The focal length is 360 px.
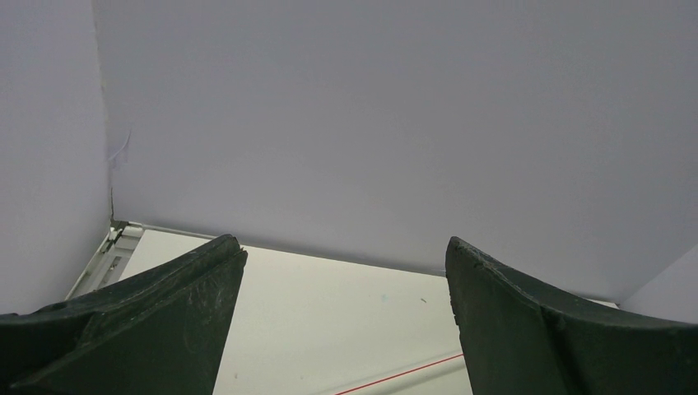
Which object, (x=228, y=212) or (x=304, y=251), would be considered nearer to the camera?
(x=228, y=212)

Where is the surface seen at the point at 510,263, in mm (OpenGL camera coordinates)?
(340, -134, -772)

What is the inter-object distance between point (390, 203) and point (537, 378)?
0.564m

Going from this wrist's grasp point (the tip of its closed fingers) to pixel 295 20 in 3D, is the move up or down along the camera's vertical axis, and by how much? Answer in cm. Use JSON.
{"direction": "up", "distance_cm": 23.7}

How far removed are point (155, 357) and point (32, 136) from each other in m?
0.388

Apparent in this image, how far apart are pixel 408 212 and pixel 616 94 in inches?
14.49

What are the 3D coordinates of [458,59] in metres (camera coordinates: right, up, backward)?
(0.141, 0.191, -0.478)

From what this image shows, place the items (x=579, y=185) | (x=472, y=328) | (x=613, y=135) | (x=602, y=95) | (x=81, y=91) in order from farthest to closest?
(x=579, y=185) → (x=613, y=135) → (x=602, y=95) → (x=81, y=91) → (x=472, y=328)

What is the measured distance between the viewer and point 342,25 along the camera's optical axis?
1.441 feet

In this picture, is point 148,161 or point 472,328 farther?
point 148,161

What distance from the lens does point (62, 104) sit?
0.385 m

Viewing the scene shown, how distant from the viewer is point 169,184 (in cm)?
56.8

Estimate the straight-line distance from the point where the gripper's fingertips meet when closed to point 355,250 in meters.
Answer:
0.560

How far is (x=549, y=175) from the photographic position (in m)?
0.624

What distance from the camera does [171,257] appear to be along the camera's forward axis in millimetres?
580

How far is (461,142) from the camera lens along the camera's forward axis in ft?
1.852

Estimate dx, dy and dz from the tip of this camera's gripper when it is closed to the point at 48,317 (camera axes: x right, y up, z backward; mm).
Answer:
(-50, -4, 86)

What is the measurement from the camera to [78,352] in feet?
0.205

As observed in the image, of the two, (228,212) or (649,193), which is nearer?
(228,212)

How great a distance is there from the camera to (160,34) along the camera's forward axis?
429 millimetres

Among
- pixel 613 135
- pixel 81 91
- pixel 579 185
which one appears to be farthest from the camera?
pixel 579 185

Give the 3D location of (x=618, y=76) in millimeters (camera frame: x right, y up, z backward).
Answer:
(386, 182, -515)

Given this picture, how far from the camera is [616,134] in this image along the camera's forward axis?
0.580 meters

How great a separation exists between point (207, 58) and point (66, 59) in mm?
145

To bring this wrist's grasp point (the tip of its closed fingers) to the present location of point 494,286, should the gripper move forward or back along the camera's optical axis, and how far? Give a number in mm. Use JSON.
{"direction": "back", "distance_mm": 55}

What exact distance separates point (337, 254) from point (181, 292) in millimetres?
614

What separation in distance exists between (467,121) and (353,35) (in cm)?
21.4
